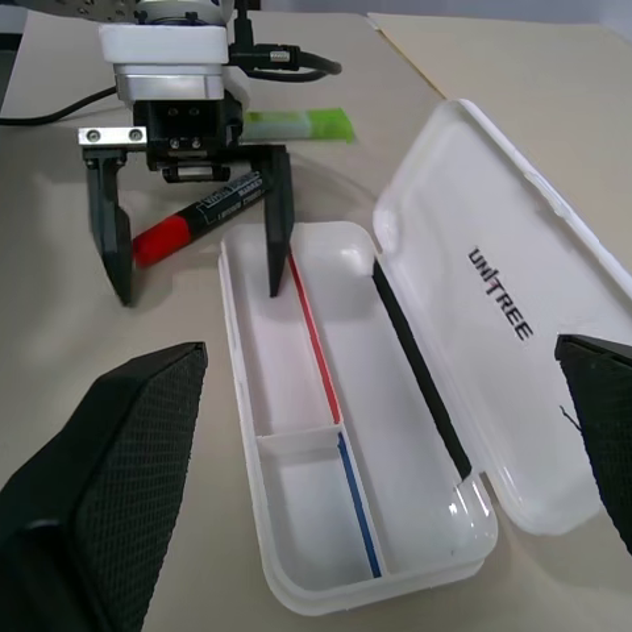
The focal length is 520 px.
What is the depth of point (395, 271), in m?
0.273
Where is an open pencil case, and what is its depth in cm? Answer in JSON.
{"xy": [360, 553], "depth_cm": 20.0}
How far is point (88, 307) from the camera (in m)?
0.264
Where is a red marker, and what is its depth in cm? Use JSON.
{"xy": [199, 223], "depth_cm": 30.2}
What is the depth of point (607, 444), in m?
0.085
